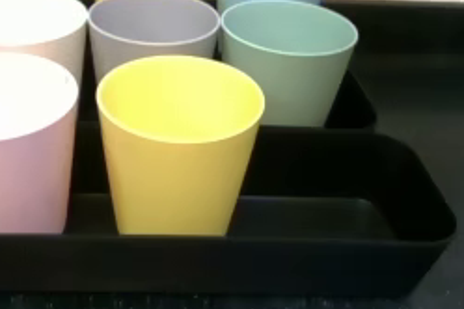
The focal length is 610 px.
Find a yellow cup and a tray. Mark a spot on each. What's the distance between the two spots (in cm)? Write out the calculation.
Yellow cup: pixel (181, 105), depth ~ 30.2 cm
Tray: pixel (334, 254), depth ~ 26.4 cm
Difference in the image plane ~ 9.3 cm
Depth difference = 30.2 - 26.4 = 3.8 cm
Distance = sqrt(difference in the image plane**2 + depth difference**2) = sqrt(9.3**2 + 3.8**2) = 10.0 cm
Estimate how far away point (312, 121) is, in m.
0.347
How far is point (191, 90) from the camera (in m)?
0.299
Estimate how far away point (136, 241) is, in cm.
26.0
